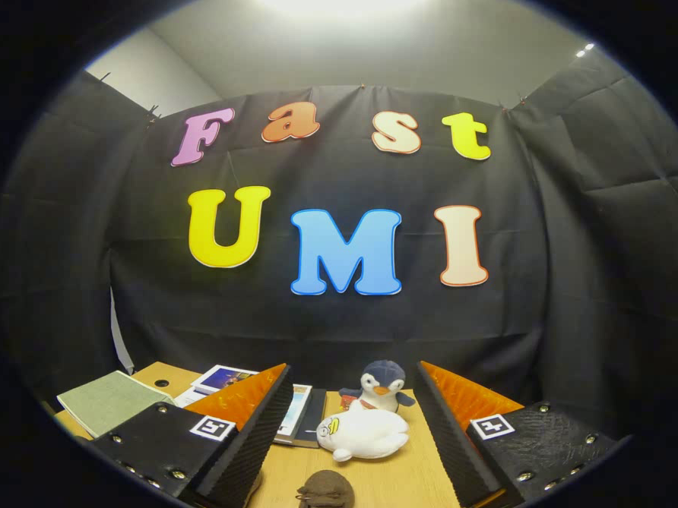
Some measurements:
**Question:** Estimate the camera's range to the spot at 246,395. Reply in plain English.
**Answer:** It's about 9.6 cm away.

**Question:** I want to know how far the white plush toy @ 363,433 is from the camera. Reply in plain English.
**Answer:** 35.5 cm or so.

**Question:** Is the distance from the camera to the spot at 572,250 smaller than the distance from the camera to the penguin toy @ 381,385?
**Answer:** no

**Question:** From where this photo was taken, how far away is the spot at 521,339? Reply in plain English.
**Answer:** Estimated at 68.4 cm.

**Question:** Let me know the depth of the spot at 250,243. Reply in plain English.
**Answer:** I'd say 83.3 cm.

**Question:** Given 200 cm, is the spot at 533,306 nearer the camera than that?
**Answer:** yes

